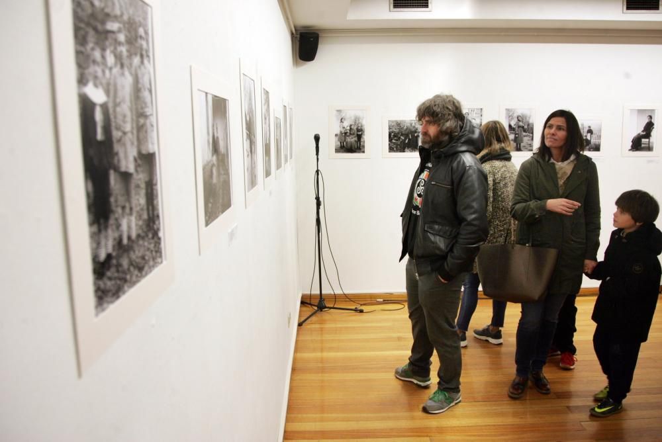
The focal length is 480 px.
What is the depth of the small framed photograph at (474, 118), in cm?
499.6
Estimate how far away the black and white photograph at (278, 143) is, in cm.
284.6
